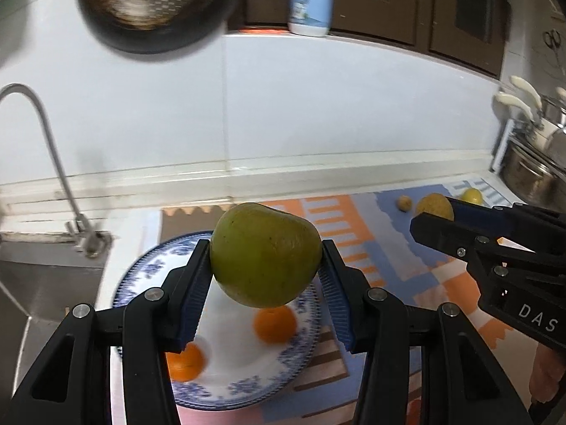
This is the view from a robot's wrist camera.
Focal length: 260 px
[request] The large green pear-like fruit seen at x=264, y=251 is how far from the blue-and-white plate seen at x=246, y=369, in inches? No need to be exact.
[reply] 7
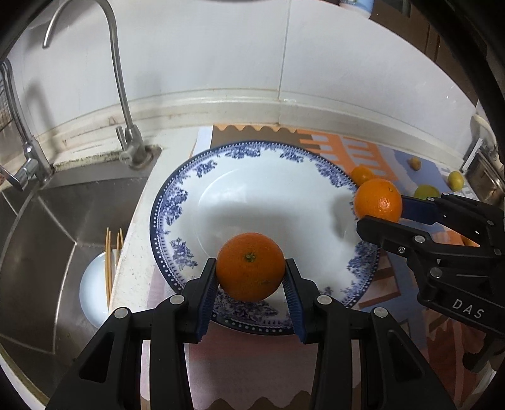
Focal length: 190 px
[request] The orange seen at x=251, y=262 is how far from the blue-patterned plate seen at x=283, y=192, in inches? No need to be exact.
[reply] 5
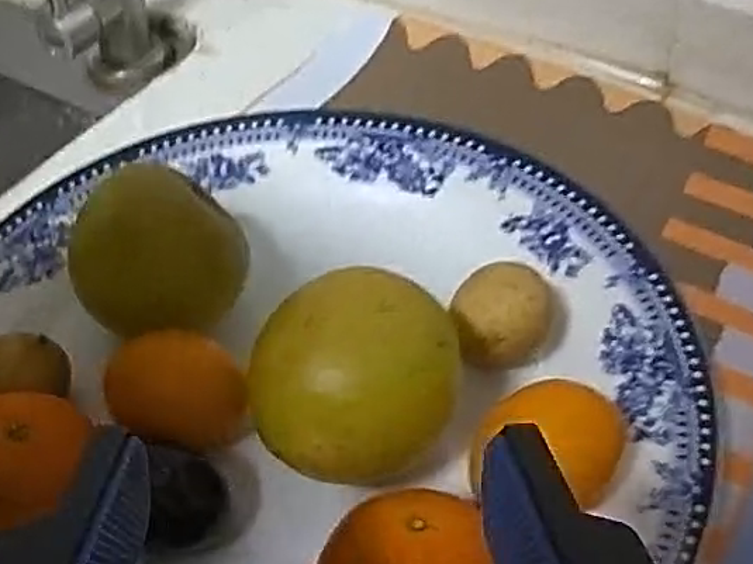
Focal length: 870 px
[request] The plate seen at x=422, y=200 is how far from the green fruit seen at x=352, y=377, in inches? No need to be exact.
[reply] 4
